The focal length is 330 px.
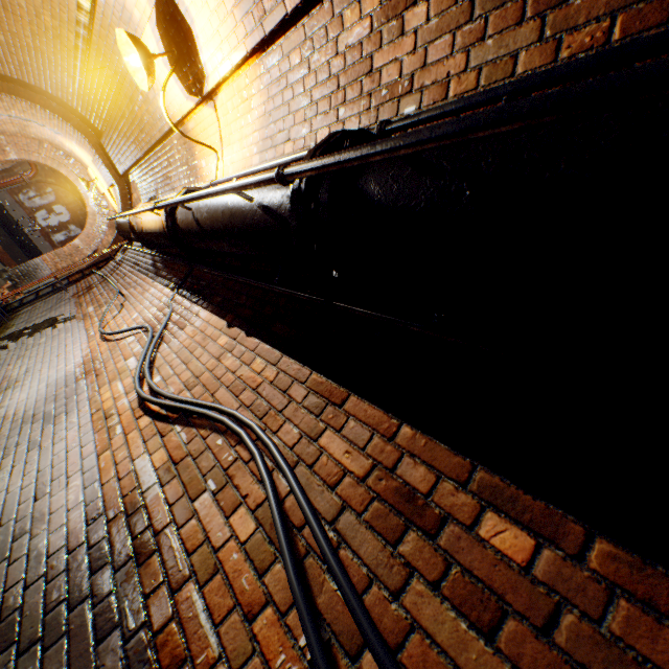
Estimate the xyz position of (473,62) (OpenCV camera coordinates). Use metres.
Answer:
(0.61, -1.21, 1.48)

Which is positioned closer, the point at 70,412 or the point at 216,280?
the point at 70,412

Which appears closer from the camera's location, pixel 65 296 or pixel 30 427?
pixel 30 427

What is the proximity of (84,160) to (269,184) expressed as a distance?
1479 centimetres

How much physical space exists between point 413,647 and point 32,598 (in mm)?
1627

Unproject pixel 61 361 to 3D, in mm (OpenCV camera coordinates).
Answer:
(-3202, 312, 3918)

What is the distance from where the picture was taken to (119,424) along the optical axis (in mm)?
2309

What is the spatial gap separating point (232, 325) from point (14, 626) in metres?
1.86

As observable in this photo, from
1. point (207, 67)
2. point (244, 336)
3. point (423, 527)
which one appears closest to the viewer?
point (423, 527)

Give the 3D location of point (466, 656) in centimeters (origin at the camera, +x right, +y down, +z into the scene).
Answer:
(32, 78, 81)

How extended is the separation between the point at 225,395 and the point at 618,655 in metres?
1.89

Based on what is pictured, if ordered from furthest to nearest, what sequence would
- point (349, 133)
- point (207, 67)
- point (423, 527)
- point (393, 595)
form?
point (207, 67), point (349, 133), point (423, 527), point (393, 595)

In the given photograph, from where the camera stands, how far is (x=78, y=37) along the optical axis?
3.98 m

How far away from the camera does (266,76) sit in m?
2.76

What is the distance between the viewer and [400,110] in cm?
181

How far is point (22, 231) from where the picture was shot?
2300 centimetres

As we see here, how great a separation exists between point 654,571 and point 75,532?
2.23 meters

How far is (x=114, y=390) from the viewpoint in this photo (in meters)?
2.77

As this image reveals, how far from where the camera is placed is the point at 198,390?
225cm

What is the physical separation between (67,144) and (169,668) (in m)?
15.0

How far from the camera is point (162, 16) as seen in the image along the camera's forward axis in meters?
3.23

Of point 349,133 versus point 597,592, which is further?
point 349,133

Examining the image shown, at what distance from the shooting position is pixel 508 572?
2.88ft
